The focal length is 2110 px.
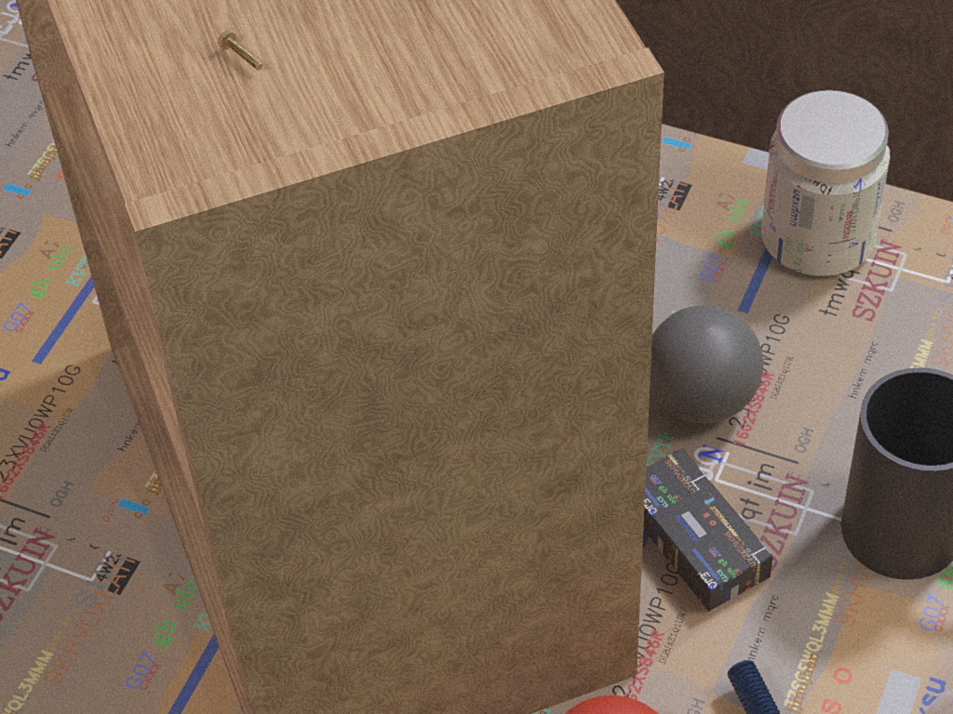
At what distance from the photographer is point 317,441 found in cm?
84.9

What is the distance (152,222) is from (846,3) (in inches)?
40.63

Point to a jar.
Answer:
(825, 183)

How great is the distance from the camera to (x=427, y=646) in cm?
100.0

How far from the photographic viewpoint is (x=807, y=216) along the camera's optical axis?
1223 millimetres

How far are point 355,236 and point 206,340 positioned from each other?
69mm

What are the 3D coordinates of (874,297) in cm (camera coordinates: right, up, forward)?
(23.7, 3.6, 125.5)

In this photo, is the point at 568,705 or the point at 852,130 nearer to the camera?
the point at 568,705

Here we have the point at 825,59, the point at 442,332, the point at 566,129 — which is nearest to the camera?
the point at 566,129

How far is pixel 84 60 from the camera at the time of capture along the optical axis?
779 mm

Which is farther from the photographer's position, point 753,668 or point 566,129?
point 753,668

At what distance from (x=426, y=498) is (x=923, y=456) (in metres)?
0.355

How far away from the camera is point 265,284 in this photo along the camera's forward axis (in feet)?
2.520

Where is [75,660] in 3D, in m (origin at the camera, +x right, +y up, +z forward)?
(-0.213, -0.162, 1.119)

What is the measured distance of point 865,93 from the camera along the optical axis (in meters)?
1.711

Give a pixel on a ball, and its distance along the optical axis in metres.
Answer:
[704,363], 1.153 metres

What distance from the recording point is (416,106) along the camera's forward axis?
0.757 meters

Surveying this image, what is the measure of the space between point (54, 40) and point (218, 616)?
312mm

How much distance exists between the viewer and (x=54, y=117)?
41.66 inches
